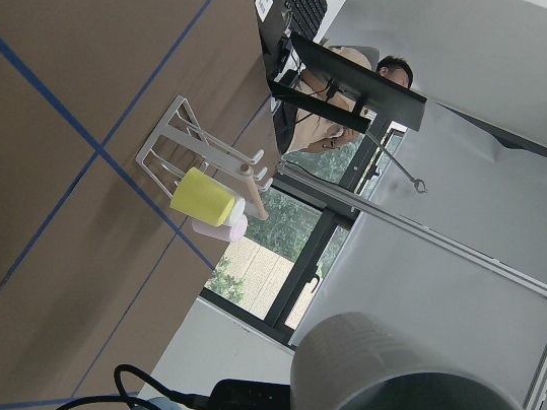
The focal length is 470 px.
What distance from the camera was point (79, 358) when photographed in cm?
87.6

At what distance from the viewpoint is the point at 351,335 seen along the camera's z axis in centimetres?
20.9

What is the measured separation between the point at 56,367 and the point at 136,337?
277 mm

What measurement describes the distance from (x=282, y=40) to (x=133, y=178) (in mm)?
651

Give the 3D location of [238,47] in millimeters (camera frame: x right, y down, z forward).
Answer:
(-65, -296, 889)

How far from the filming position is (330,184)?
1.425m

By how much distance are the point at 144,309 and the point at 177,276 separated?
12.1cm

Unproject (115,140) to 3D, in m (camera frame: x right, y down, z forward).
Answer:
(-0.226, -0.092, 0.672)

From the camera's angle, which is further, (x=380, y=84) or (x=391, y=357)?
(x=380, y=84)

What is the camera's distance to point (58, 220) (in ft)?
2.090

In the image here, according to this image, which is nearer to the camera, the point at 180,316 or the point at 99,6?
the point at 99,6

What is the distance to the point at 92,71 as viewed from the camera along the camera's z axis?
0.569 metres

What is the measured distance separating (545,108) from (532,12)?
630 mm

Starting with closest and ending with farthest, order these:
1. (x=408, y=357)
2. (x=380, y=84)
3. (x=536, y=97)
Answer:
(x=408, y=357)
(x=380, y=84)
(x=536, y=97)

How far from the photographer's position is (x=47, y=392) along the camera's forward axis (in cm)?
82.2

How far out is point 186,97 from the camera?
0.799 meters

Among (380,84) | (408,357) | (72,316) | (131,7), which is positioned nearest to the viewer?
(408,357)

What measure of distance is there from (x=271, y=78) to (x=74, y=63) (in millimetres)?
819

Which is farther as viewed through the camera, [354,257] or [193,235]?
[354,257]

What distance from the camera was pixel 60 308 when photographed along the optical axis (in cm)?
73.6

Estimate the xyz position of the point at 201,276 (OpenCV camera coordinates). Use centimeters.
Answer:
(-20.1, 20.0, 131.1)

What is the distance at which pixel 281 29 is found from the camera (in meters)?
1.125

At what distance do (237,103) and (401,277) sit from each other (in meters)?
1.846
